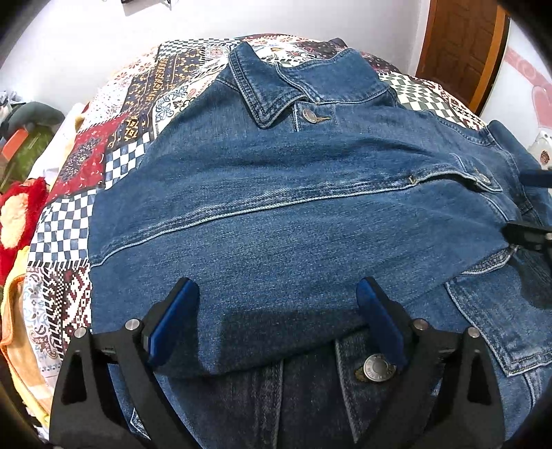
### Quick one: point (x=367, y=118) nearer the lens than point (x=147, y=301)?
Nope.

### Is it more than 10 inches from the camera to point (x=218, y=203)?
Nope.

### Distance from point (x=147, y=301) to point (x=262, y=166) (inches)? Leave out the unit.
5.2

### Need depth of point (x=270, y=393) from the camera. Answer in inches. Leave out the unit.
3.1

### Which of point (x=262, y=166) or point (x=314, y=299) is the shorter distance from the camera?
point (x=314, y=299)

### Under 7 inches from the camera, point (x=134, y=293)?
Yep.

